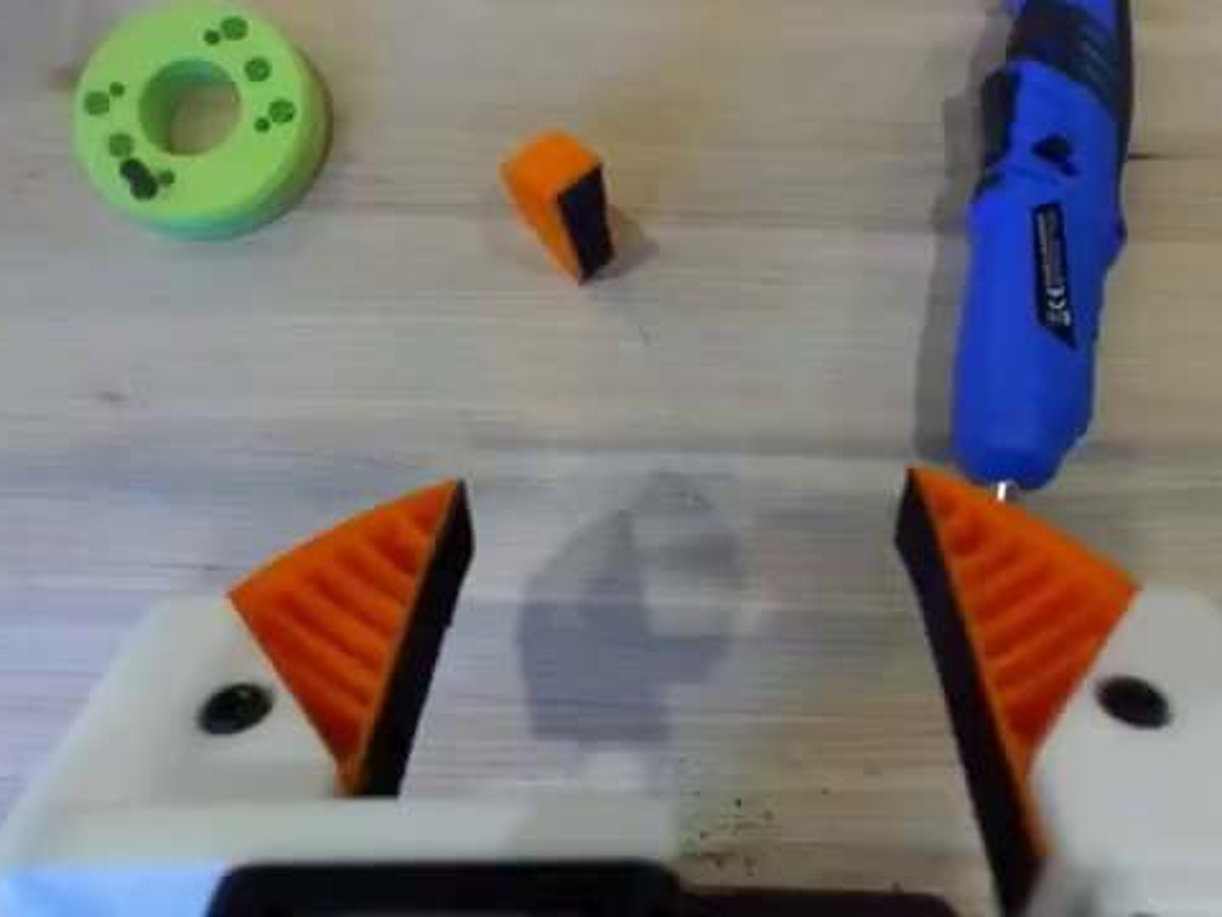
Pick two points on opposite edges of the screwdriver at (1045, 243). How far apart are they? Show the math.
Actual size ~ 5.1 cm
Edges: (968, 237), (1118, 250)
Size in pixels = sqrt((1118 - 968)**2 + (250 - 237)**2) = 151 px
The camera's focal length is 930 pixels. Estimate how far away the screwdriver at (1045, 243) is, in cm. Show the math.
Depth = focal length * actual size / size in pixels = 930 * 5.1 / 151 = 31.4 cm
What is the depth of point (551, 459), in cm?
35.3
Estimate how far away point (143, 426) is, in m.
0.35
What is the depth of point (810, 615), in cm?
34.8
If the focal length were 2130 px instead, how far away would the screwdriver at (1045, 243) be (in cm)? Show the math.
Depth = focal length * actual size / size in pixels = 2130 * 5.1 / 151 = 71.9 cm
